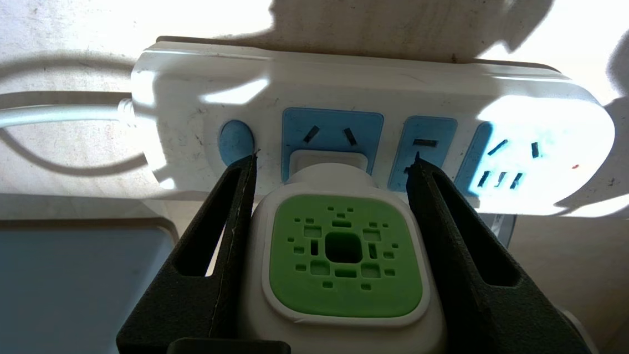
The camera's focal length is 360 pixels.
Input: Which is closer: point x=568, y=338, the power strip at x=368, y=99?
Output: Point x=568, y=338.
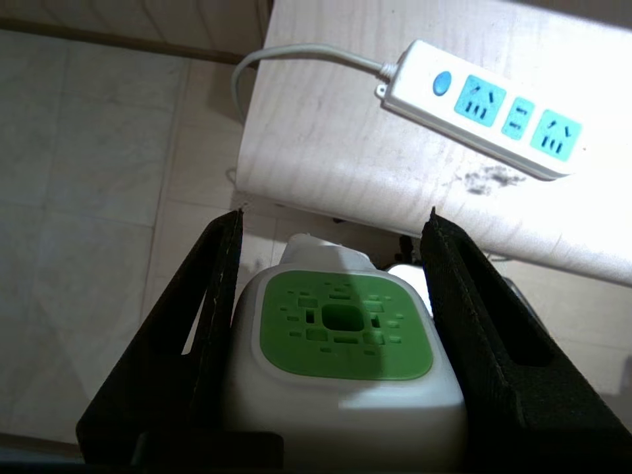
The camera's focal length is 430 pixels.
Input: Which is closer: point x=6, y=257, the power strip at x=481, y=109?
Output: The power strip at x=481, y=109.
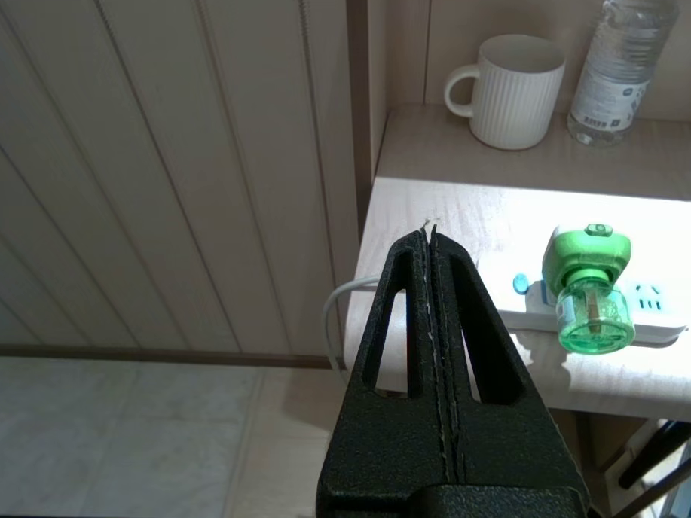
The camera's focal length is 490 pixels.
Input: Which is closer: point x=65, y=220, the white power strip at x=654, y=317?
Output: The white power strip at x=654, y=317.
